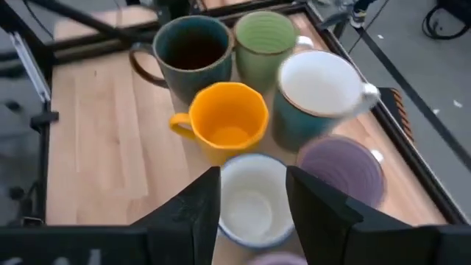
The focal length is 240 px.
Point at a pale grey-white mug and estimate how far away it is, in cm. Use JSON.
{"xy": [250, 199], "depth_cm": 22.8}
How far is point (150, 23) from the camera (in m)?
0.682
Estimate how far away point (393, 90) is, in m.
1.664
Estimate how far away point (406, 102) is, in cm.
164.5
